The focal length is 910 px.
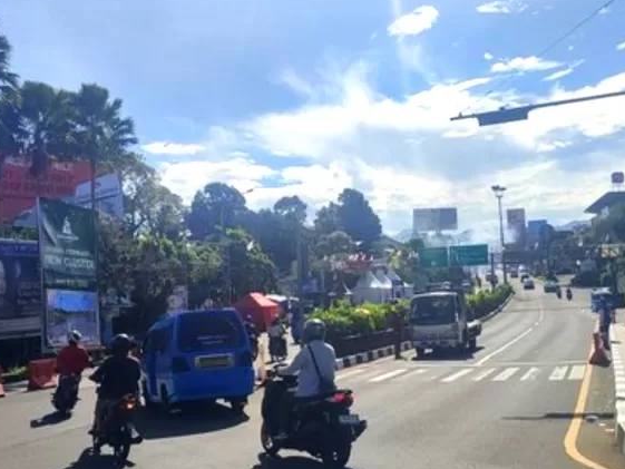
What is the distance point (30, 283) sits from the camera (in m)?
33.3

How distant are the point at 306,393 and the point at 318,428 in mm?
460

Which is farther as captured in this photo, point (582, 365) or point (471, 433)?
point (582, 365)

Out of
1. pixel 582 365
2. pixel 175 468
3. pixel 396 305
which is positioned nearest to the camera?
pixel 175 468

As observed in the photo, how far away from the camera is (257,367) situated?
23414 mm

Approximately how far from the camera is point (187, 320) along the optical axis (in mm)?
15858

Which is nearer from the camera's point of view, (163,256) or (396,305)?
(396,305)

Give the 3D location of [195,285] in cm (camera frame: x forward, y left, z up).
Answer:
(6417, 832, -364)

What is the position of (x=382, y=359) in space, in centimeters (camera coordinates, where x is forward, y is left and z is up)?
(3312, -255, -454)

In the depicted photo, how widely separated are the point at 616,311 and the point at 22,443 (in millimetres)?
64112

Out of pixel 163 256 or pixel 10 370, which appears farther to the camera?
pixel 163 256

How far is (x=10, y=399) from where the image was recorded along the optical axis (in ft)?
75.0

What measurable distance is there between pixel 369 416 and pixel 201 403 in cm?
391

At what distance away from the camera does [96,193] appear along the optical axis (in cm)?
5210

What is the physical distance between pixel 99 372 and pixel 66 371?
17.9ft

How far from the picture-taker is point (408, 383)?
70.8ft

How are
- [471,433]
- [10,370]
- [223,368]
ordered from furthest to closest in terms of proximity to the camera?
1. [10,370]
2. [223,368]
3. [471,433]

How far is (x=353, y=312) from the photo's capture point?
109ft

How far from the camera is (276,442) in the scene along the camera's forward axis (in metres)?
10.7

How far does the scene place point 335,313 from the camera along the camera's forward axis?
3215 cm

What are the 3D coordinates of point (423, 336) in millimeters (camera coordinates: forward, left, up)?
(34053, -4158, -3832)

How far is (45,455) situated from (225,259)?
56784mm

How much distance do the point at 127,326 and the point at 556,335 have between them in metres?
21.3
